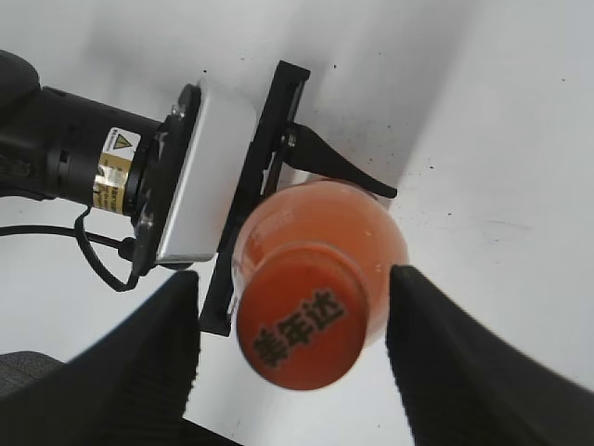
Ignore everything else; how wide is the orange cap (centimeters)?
2.7
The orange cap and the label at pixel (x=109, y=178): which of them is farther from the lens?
label
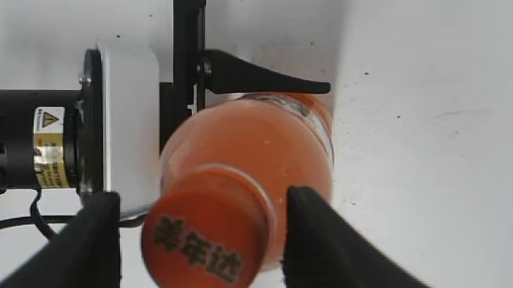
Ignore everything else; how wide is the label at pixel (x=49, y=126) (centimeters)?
1.5
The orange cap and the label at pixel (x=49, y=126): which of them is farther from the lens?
label
